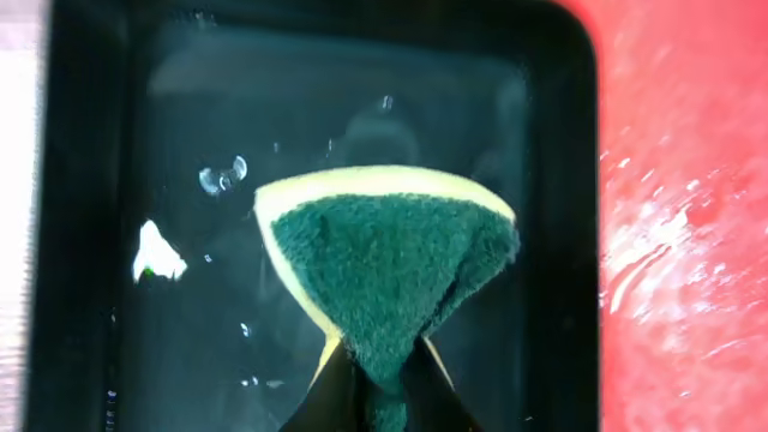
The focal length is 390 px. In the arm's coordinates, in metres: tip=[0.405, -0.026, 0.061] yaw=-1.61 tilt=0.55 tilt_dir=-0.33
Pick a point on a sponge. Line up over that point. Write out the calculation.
Sponge: pixel (390, 275)
Where the gripper would land: (380, 354)
Gap right in the picture ≈ -0.001 m
Gap up in the picture ≈ 0.020 m
Picture right, in the arm's axes = (cos(yaw), sin(yaw)) = (cos(-1.61), sin(-1.61)) = (-0.039, -0.999)
Picture up, in the arm's axes = (-sin(yaw), cos(yaw)) = (0.999, -0.039)
Move = gap right × picture right + gap up × picture up = -0.001 × (-0.039, -0.999) + 0.020 × (0.999, -0.039) = (0.020, 0.000) m
Goal = tip + move = (0.405, -0.026) + (0.020, 0.000) = (0.425, -0.026) m
Distance to move = √(0.020² + 0.000²) = 0.02000 m
Lined up before moving (within 0.02 m)? 0.02000 ≥ 0.02, so no
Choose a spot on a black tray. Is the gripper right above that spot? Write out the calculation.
Black tray: pixel (72, 240)
Where the gripper would land: (380, 354)
Gap right in the picture ≈ -0.092 m
Gap up in the picture ≈ 0.026 m
Picture right, in the arm's axes = (cos(yaw), sin(yaw)) = (cos(-1.61), sin(-1.61)) = (-0.039, -0.999)
Picture up, in the arm's axes = (-sin(yaw), cos(yaw)) = (0.999, -0.039)
Move = gap right × picture right + gap up × picture up = -0.092 × (-0.039, -0.999) + 0.026 × (0.999, -0.039) = (0.030, 0.091) m
Goal = tip + move = (0.405, -0.026) + (0.030, 0.091) = (0.435, 0.065) m
Distance to move = √(0.030² + 0.091²) = 0.096 m
Lined up (within 0.02 m)? 0.096 ≥ 0.02, so no
